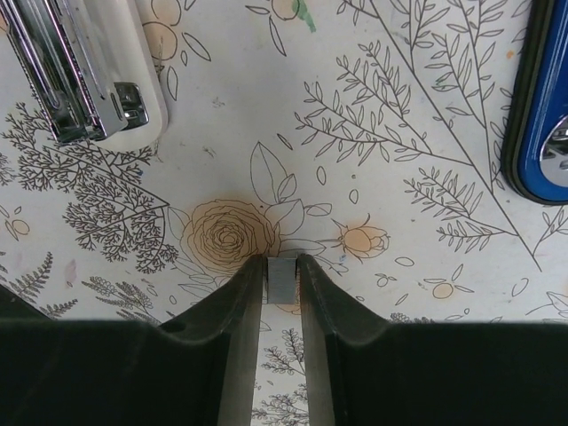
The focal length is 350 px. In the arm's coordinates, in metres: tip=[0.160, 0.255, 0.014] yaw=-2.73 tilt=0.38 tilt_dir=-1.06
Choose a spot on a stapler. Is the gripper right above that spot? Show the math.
Stapler: pixel (82, 49)
Spot straight below the gripper: (281, 261)
Offset right in the image: about -0.049 m
Offset up in the image: about 0.083 m
Image right, in the arm's axes = (cos(yaw), sin(yaw)) = (cos(-2.73), sin(-2.73)) = (-0.916, -0.400)
Image up, in the arm's axes = (-sin(yaw), cos(yaw)) = (0.400, -0.916)
Move = offset right * image right + offset up * image up = -0.049 * (-0.916, -0.400) + 0.083 * (0.400, -0.916) = (0.078, -0.056) m
New position = tip + move = (0.160, 0.255) + (0.078, -0.056) = (0.238, 0.199) m
Length of the move = sqrt(0.078^2 + (-0.056)^2) = 0.096 m
Lined up (within 0.02 m)? 0.096 >= 0.02, so no
